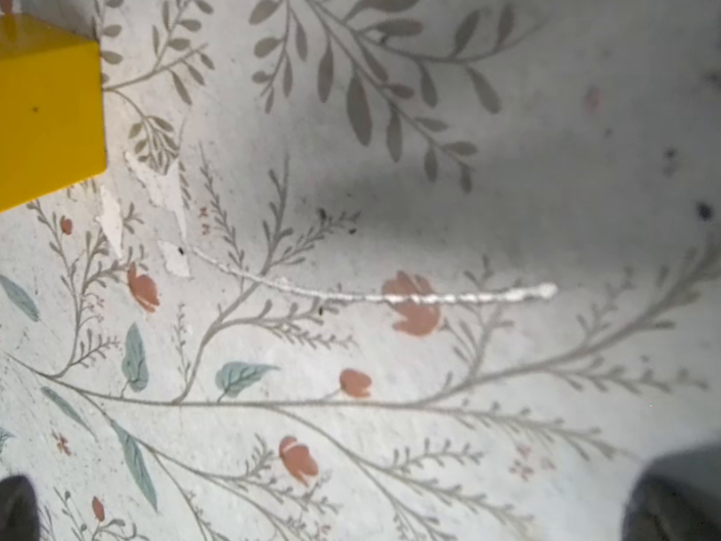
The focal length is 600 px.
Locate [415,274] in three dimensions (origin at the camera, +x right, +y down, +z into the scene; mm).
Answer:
(10, 0, 109)

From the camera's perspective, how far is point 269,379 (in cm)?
14.4

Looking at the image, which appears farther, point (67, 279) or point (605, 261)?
point (67, 279)

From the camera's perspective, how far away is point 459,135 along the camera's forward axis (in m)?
0.094

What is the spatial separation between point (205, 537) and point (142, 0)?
145mm

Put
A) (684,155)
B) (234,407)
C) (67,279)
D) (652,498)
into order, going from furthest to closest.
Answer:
1. (67,279)
2. (234,407)
3. (652,498)
4. (684,155)

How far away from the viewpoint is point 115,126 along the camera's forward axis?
0.139m

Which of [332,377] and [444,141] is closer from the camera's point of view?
[444,141]

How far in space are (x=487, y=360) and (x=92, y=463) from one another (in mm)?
166

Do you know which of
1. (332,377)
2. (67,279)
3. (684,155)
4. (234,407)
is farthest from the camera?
(67,279)

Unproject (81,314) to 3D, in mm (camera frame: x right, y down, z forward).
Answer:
(-86, 12, 183)

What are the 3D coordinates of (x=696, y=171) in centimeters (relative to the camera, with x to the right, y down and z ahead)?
(4.3, -1.2, 7.8)

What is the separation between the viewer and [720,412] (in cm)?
9.0

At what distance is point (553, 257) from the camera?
0.094 meters

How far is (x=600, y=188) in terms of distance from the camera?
86 millimetres

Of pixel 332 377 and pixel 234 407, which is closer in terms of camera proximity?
pixel 332 377

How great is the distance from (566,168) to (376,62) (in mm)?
34

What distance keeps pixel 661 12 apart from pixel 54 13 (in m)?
0.131

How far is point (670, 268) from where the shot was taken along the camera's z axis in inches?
3.36

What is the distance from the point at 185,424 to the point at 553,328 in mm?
113

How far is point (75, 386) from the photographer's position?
0.665 feet

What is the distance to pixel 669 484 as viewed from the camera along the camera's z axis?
3.91 inches

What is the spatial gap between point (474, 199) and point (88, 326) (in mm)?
135
